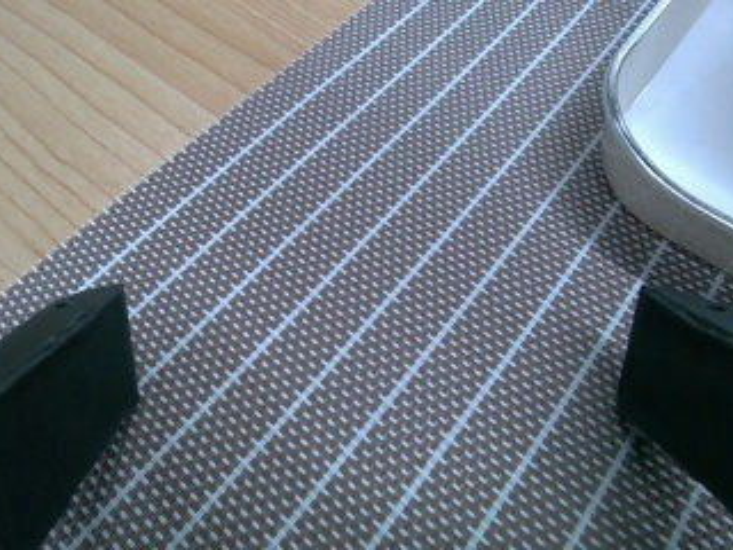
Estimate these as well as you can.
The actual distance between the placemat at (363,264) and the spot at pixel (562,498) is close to 57 millimetres.
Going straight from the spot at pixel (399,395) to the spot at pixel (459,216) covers 44 millimetres.
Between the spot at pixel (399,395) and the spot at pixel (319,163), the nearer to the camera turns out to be the spot at pixel (399,395).
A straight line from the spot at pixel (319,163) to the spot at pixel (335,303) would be 37 millimetres long.
